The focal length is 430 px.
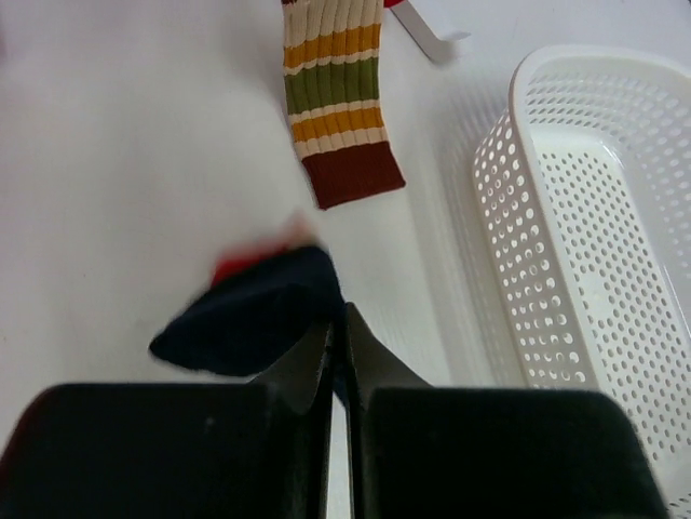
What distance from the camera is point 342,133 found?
31.2cm

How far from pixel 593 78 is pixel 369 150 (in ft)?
0.62

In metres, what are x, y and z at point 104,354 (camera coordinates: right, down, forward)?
(-0.133, 0.051, 0.231)

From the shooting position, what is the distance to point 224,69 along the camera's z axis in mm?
305

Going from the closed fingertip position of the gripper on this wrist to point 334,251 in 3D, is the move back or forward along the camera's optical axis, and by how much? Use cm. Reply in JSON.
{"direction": "forward", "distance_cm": 14.4}

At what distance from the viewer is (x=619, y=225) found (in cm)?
38.9

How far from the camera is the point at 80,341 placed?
22.9 cm

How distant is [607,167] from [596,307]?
149 millimetres

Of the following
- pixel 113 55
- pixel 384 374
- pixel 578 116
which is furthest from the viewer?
pixel 578 116

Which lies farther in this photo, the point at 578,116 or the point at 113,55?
the point at 578,116

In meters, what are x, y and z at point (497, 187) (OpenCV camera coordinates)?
(0.108, -0.053, 0.303)

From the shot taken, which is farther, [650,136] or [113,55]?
[650,136]

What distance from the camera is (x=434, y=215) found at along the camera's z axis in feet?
1.08

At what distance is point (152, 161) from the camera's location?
269mm

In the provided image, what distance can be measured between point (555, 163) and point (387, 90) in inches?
6.65

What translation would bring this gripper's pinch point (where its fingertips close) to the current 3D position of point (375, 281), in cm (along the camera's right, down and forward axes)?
(2.3, -0.4, 14.7)

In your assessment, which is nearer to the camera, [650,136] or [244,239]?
[244,239]

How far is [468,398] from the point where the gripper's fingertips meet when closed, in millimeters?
117

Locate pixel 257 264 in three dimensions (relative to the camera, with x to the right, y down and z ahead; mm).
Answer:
(-57, 2, 272)

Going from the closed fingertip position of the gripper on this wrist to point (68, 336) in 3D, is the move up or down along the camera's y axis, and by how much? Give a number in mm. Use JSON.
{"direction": "down", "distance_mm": 22}

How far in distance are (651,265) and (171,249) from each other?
41.4cm

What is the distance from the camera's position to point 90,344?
0.23 meters

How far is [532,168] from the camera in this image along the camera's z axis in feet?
0.84

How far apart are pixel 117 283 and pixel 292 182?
0.421 ft

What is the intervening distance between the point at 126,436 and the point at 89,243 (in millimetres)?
251

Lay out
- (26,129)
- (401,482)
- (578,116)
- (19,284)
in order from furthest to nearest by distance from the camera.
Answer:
(578,116) > (26,129) > (19,284) > (401,482)

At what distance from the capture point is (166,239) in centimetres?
25.8
